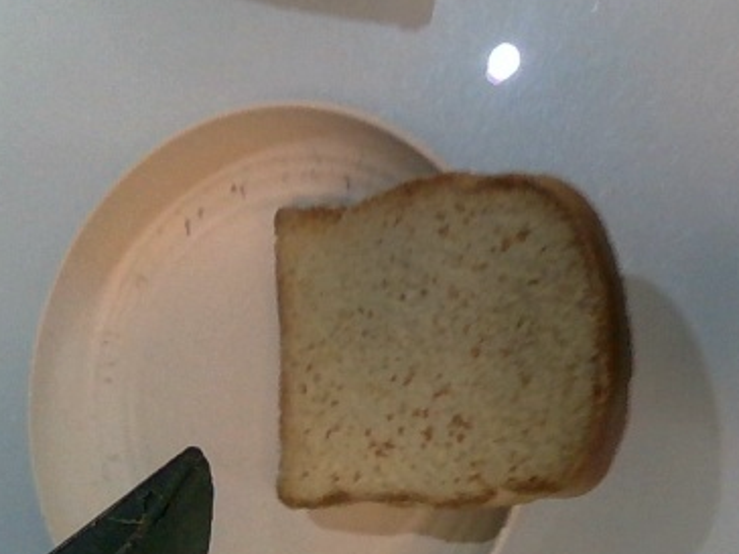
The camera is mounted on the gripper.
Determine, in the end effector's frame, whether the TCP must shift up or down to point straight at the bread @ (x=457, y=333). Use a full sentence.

To aim directly at the bread @ (x=457, y=333), the end effector must shift, in its own frame, down.

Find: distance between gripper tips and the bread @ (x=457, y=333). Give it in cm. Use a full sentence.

Right now, the bread @ (x=457, y=333) is 16.3 centimetres from the gripper tips.

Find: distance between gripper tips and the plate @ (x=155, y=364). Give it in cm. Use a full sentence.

Right now, the plate @ (x=155, y=364) is 28.5 centimetres from the gripper tips.

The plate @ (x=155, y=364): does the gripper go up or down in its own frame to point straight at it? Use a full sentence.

For pointing at the plate @ (x=155, y=364), the required vertical shift in the gripper frame is down.

